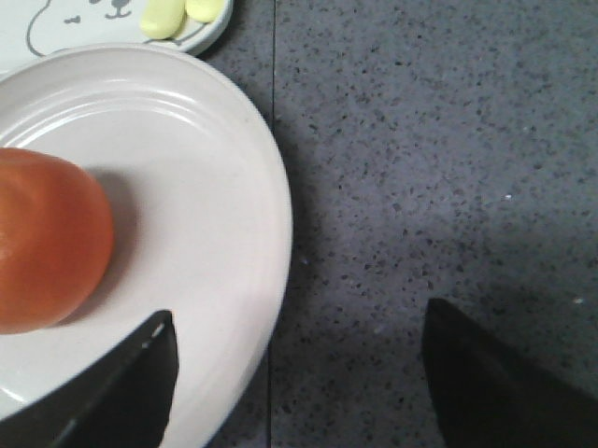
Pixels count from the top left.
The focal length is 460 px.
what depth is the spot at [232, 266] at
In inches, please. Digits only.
7.2

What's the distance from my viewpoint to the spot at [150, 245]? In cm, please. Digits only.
19.8

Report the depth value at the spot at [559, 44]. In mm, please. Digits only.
200

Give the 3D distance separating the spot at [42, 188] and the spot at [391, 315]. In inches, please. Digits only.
5.2

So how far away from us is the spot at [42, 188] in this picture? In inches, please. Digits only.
6.4

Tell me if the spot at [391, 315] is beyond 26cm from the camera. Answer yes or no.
No.

